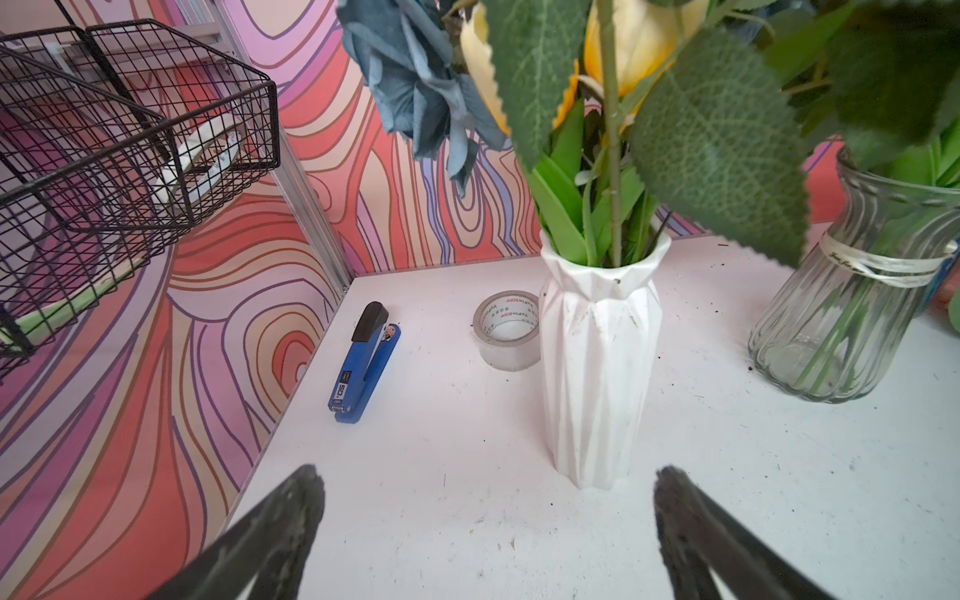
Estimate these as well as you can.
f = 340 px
Do we move right or left to line up with the white vase?
right
How far is the thick green stem at pixel (x=615, y=226) from the end effector fingertips, in mm? No need to be exact.
114
Is the white vase beyond where the jaws end up after a 50 mm advance along their pointing direction? True or false?
True.
